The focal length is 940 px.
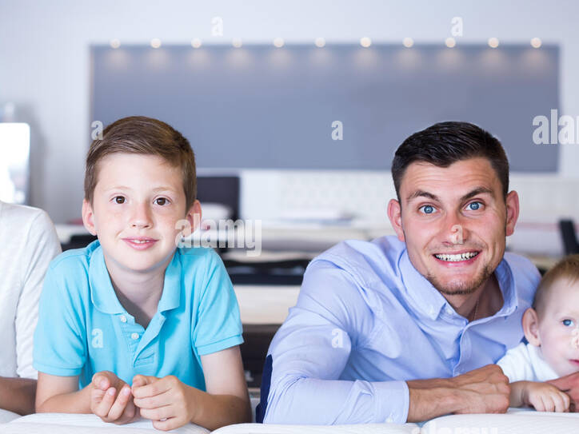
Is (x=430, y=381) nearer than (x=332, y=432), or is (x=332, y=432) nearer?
(x=332, y=432)

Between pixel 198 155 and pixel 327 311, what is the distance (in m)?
6.52

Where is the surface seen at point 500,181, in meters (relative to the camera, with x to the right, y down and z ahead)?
(0.35, -0.06, 1.61)

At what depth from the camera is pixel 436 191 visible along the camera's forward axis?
1.57 meters

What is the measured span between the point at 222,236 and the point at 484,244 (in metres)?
4.33

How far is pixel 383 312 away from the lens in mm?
1615

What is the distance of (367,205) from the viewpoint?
7978 mm

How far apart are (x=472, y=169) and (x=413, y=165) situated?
98 mm

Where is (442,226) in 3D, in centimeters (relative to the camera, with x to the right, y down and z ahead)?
(25, 2, 156)

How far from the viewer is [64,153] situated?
8218 mm

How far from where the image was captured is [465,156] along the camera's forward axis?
1.57 metres

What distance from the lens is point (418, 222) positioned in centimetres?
159

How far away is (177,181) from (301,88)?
6643 millimetres

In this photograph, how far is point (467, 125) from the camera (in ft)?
5.42

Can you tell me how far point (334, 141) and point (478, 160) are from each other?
646 cm

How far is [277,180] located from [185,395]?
6.78 m

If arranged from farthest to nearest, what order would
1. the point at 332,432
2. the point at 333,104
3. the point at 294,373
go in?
the point at 333,104
the point at 294,373
the point at 332,432

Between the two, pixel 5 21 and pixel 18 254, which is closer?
pixel 18 254

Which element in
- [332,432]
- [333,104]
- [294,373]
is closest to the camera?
[332,432]

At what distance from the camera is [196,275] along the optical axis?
1.51 metres

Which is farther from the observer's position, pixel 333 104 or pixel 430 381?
pixel 333 104

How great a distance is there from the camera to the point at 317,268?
166 centimetres

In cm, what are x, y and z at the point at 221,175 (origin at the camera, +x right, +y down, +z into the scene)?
(-58, -35, 805)
